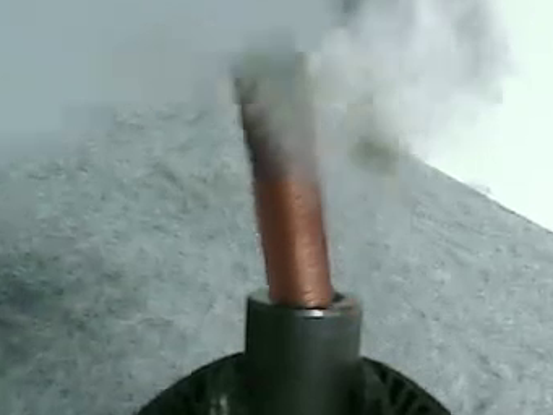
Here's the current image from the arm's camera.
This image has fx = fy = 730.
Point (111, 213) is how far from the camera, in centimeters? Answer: Approx. 36.1 cm
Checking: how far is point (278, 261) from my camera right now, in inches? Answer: Approx. 4.4 in
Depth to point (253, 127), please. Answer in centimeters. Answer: Approx. 10.6 cm
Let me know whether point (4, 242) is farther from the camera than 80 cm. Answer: No
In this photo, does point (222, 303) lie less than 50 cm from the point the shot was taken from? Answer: Yes
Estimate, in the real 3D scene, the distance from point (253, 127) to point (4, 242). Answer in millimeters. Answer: Approx. 246 mm
